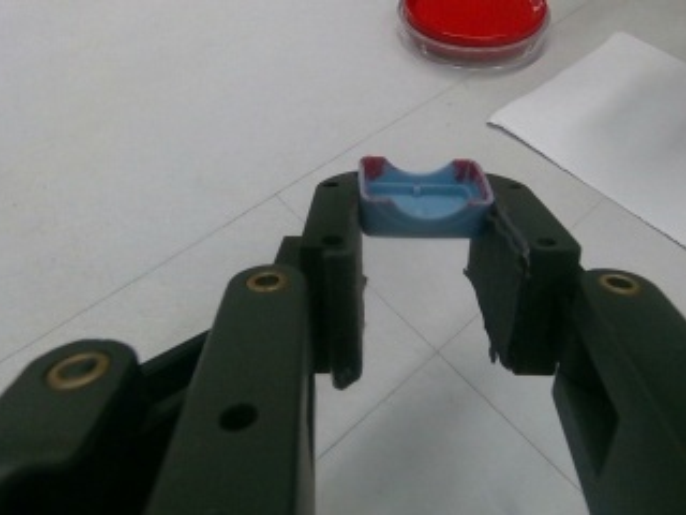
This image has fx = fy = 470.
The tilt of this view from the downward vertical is 35 deg.
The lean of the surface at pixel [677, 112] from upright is 90 deg.
